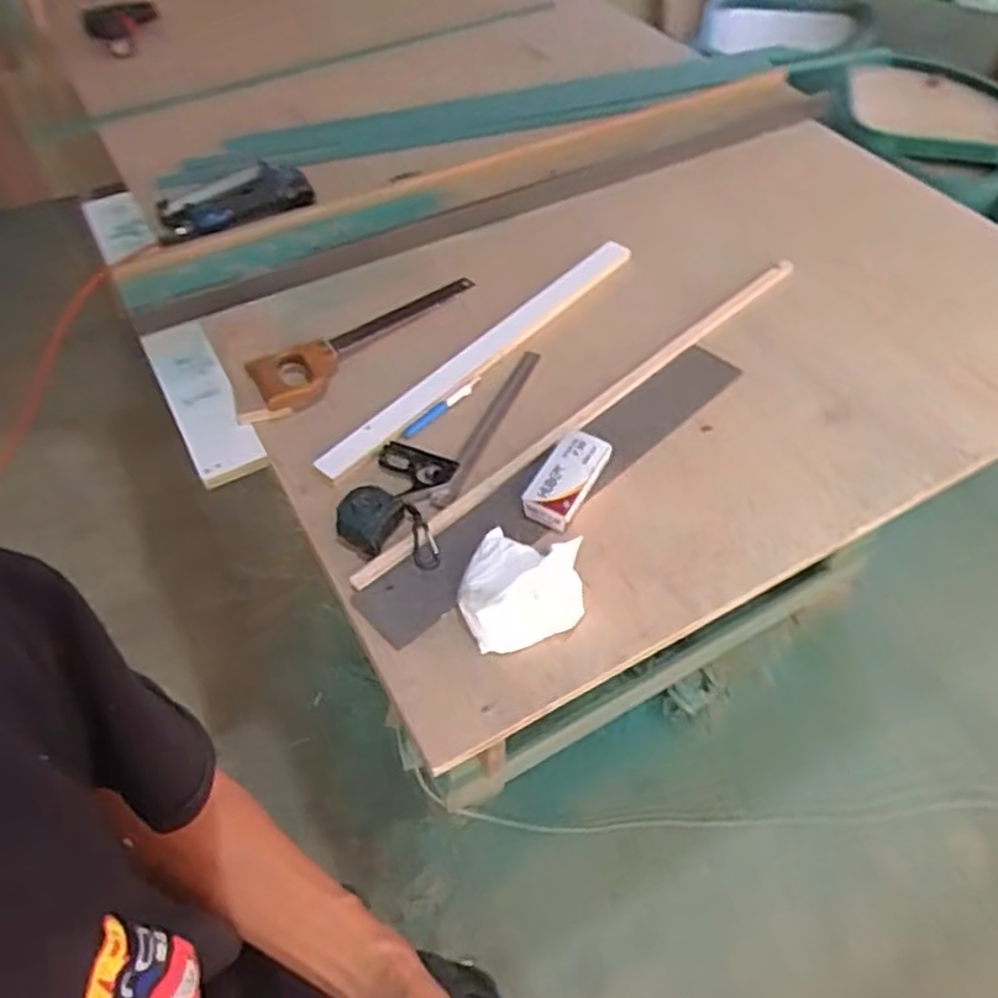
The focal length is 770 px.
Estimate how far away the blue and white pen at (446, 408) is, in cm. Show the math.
Edge pixels: (402, 436), (479, 378)
Actual size parallel to the image plane ~ 12.8 cm
Size in the image = sqrt((479 - 402)**2 + (436 - 378)**2) = 96 px
Distance = focal length * actual size / size in the image = 770 * 12.8 / 96 = 102.7 cm
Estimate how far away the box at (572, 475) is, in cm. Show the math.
Edge pixels: (594, 435), (536, 522)
Actual size parallel to the image plane ~ 12.5 cm
Size in the image = sqrt((594 - 536)**2 + (522 - 435)**2) = 105 px
Distance = focal length * actual size / size in the image = 770 * 12.5 / 105 = 91.7 cm
